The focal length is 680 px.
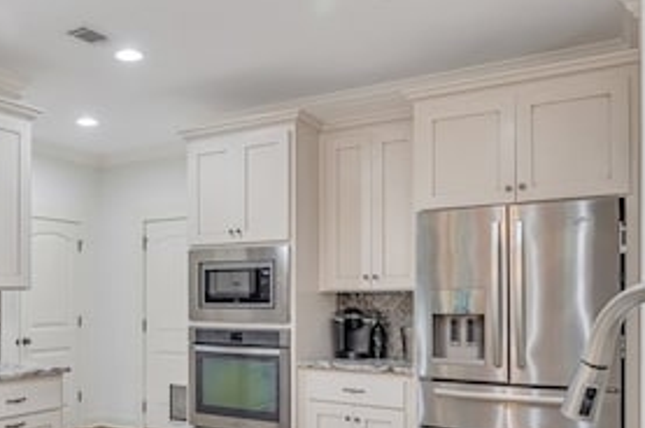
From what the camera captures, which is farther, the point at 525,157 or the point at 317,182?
the point at 317,182

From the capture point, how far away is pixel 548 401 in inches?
139

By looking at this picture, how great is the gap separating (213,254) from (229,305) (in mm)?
369

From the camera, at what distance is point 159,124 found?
5.40 meters

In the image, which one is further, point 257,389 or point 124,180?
point 124,180

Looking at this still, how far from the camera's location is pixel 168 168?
20.1 feet

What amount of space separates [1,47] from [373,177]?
94.5 inches

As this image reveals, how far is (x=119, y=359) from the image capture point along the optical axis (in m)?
6.14

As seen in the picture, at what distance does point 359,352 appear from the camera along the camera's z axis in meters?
4.67

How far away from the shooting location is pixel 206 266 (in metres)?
4.54

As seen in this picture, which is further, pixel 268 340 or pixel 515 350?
pixel 268 340

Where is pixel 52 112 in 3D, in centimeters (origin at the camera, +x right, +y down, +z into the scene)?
(-201, -76, 489)

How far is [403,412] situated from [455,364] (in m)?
0.43

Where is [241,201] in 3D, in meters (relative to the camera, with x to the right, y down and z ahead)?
(-0.56, -0.08, 4.51)

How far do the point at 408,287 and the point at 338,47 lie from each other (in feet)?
4.97

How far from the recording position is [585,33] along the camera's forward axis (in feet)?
13.3

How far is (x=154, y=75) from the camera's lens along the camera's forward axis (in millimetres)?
4235

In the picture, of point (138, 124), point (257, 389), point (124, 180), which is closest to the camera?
point (257, 389)

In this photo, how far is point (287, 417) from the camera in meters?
4.15

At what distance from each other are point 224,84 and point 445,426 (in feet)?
8.21

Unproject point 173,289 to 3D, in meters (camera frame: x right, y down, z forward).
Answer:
(-1.37, 0.68, 6.03)

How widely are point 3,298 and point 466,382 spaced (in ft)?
9.36

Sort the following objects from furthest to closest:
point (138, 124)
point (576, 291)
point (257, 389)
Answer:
point (138, 124)
point (257, 389)
point (576, 291)
